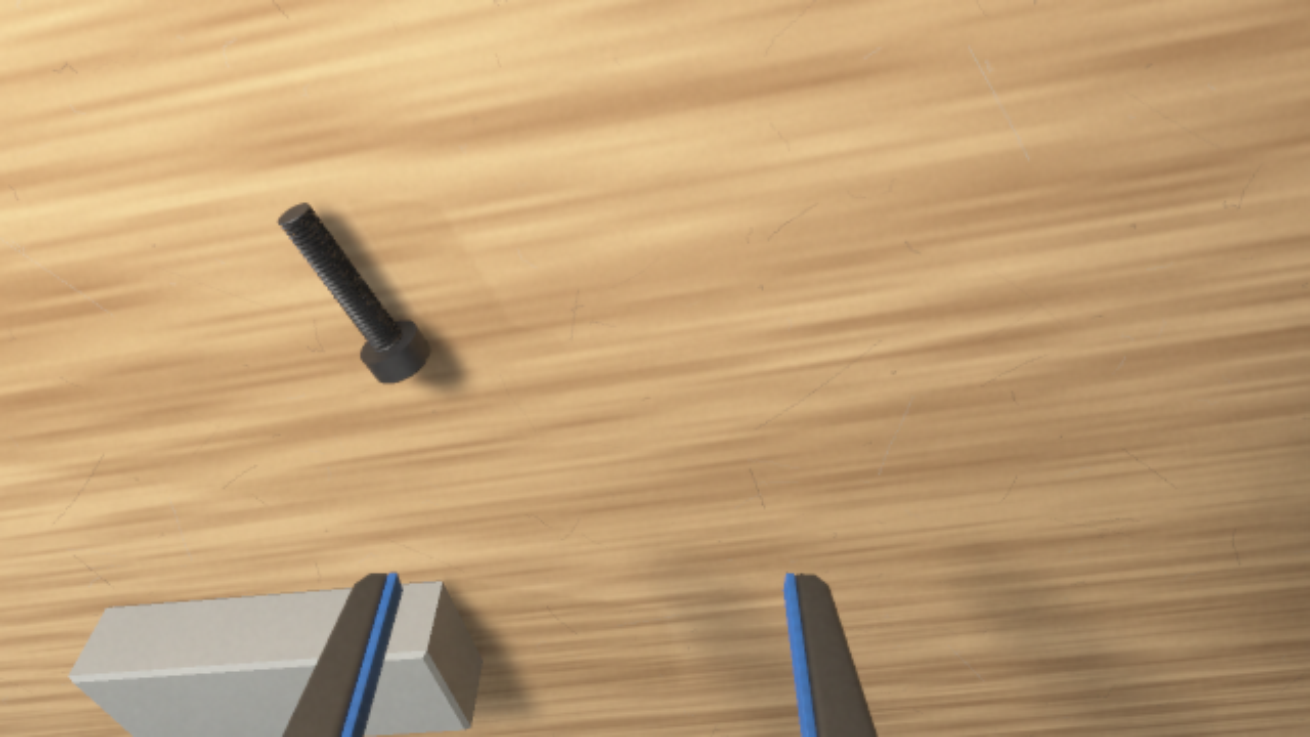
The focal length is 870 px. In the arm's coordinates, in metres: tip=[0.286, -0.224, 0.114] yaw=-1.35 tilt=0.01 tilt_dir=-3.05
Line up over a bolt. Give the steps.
Bolt: at (383, 334)
Going straight down, the gripper lands at: (611, 328)
Error right in the image: about -0.040 m
Error up in the image: about 0.005 m
Image right, in the arm's axes = (cos(yaw), sin(yaw)) = (cos(-1.35), sin(-1.35)) = (0.219, -0.976)
Image up, in the arm's axes = (-sin(yaw), cos(yaw)) = (0.976, 0.219)
Move = error right * image right + error up * image up = -0.040 * (0.219, -0.976) + 0.005 * (0.976, 0.219) = (-0.004, 0.040) m
New position = tip + move = (0.286, -0.224) + (-0.004, 0.040) = (0.282, -0.184) m
Length of the move = sqrt((-0.004)^2 + 0.040^2) = 0.040 m
Already lined up (within 0.02 m)? 0.040 >= 0.02, so no
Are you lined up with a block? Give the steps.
Block: at (269, 664)
Going straight down, the gripper lands at: (611, 328)
Error right in the image: about -0.082 m
Error up in the image: about -0.083 m
Image right, in the arm's axes = (cos(yaw), sin(yaw)) = (cos(-1.35), sin(-1.35)) = (0.219, -0.976)
Image up, in the arm's axes = (-sin(yaw), cos(yaw)) = (0.976, 0.219)
Move = error right * image right + error up * image up = -0.082 * (0.219, -0.976) + (-0.083) * (0.976, 0.219) = (-0.099, 0.062) m
New position = tip + move = (0.286, -0.224) + (-0.099, 0.062) = (0.187, -0.162) m
Length of the move = sqrt((-0.099)^2 + 0.062^2) = 0.117 m
Lined up (within 0.02 m)? 0.117 >= 0.02, so no
